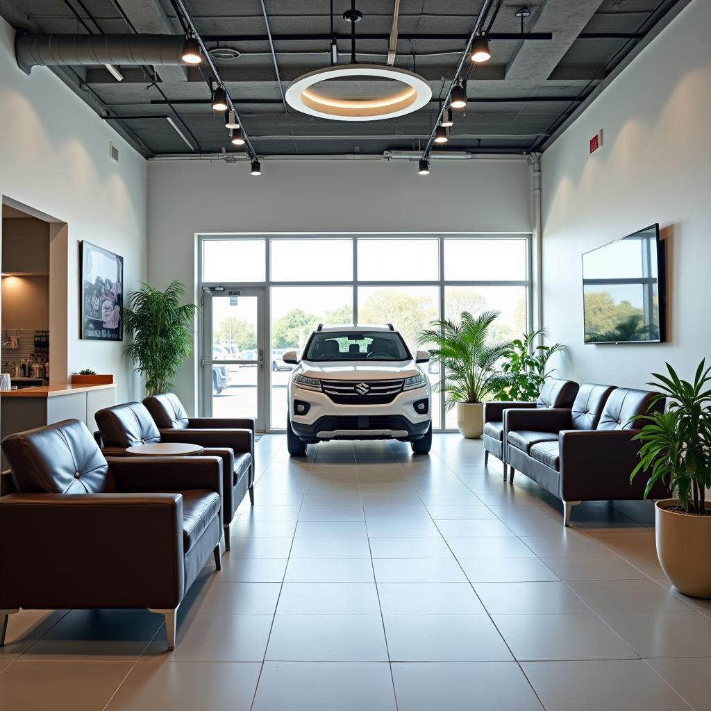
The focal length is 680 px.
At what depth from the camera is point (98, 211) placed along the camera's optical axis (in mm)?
8008

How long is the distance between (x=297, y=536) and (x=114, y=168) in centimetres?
615

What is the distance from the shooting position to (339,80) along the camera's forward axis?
22.6 ft

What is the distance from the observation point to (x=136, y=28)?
6.00m

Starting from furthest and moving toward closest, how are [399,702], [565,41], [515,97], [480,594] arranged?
1. [515,97]
2. [565,41]
3. [480,594]
4. [399,702]

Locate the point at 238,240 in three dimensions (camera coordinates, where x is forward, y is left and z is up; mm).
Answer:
(10156, 1752, 1721)

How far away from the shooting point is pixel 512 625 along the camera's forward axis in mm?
2896

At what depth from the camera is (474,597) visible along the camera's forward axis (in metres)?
3.24

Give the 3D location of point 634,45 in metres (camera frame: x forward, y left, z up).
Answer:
(6.35, -2.61, 2.90)

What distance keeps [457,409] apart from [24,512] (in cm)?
725

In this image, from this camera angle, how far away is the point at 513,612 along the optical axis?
3.05m

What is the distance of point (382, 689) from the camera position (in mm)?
2336

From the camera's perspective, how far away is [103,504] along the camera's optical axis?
272 centimetres

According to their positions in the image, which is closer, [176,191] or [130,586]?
[130,586]

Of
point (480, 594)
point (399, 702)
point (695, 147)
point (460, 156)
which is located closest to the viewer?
point (399, 702)

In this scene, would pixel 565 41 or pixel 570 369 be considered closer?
pixel 565 41

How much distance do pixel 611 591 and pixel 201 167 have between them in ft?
27.9

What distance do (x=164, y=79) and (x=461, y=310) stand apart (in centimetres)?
516

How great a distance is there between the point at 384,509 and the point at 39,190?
440cm

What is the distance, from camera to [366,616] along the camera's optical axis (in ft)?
9.88

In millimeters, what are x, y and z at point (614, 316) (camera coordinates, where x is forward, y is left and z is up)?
(6676, -2552, 379)

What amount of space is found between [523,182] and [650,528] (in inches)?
257

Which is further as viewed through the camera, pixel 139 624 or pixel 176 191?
pixel 176 191
